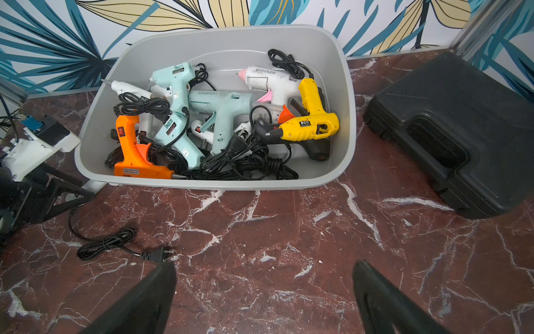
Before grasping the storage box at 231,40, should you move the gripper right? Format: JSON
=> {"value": false}
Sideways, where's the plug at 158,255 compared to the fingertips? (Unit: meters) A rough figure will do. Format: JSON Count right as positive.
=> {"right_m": -0.17}
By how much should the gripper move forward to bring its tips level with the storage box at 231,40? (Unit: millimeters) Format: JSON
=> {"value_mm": 424}
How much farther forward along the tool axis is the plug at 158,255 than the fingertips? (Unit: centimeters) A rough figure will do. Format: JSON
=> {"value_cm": 15}
